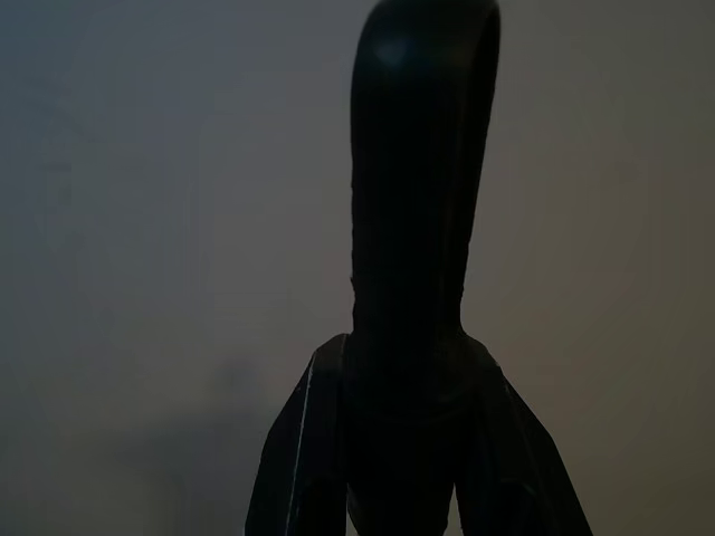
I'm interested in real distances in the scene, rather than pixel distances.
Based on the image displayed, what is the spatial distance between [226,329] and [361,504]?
9.59 inches

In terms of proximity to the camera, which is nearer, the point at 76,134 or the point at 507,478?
the point at 507,478

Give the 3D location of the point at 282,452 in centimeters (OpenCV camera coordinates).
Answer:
(-1.1, 2.8, 6.6)

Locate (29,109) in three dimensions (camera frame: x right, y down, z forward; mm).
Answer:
(-180, -83, 250)

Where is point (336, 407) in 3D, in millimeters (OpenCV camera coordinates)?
(-3, 23, 73)

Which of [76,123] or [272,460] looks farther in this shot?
[76,123]

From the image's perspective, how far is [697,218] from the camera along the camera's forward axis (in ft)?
0.953

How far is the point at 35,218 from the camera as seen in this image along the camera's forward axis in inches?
10.82

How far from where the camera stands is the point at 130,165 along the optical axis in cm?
26.4

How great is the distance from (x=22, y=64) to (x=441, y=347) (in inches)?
11.06

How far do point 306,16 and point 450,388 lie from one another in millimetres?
222

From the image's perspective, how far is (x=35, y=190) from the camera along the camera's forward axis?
26.8 cm

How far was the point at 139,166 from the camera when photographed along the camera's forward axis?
26.4cm

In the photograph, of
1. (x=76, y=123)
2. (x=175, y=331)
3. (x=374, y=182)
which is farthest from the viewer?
(x=175, y=331)

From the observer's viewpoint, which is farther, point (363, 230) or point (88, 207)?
point (88, 207)

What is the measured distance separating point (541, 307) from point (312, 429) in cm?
27.9

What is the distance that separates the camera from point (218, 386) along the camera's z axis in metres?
0.329

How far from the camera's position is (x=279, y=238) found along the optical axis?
0.934 feet

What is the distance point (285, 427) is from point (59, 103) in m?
0.260

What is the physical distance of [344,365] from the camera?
0.077 m

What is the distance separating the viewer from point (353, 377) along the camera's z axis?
0.237ft

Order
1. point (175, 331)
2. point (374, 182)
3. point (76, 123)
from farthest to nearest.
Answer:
1. point (175, 331)
2. point (76, 123)
3. point (374, 182)

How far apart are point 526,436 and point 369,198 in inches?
1.72
